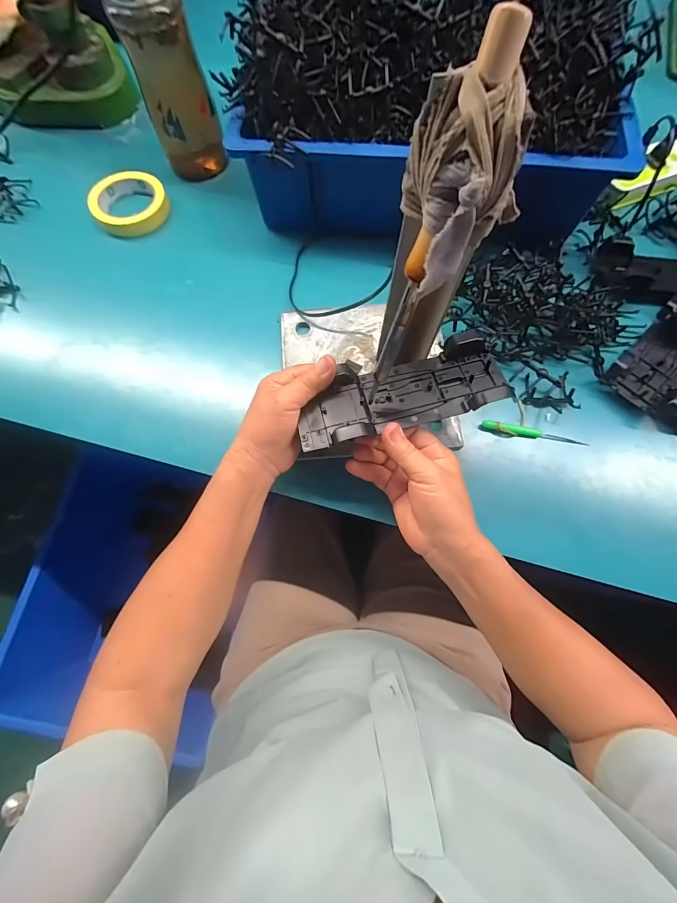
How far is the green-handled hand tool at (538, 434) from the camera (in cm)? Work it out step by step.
Edge pixels: (478, 426), (588, 446)
True size across the view: about 12.4 cm
Size in pixels = sqrt((588 - 478)^2 + (446 - 426)^2) = 112 px
Focal length: about 340 px
Depth = focal length * true size / size in pixels = 340 * 12.4 / 112 = 37.6 cm
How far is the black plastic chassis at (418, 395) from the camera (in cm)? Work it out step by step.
Edge pixels: (298, 434), (496, 363)
True size across the view: about 19.3 cm
Size in pixels = sqrt((496 - 298)^2 + (434 - 363)^2) = 210 px
Depth = focal length * true size / size in pixels = 340 * 19.3 / 210 = 31.2 cm
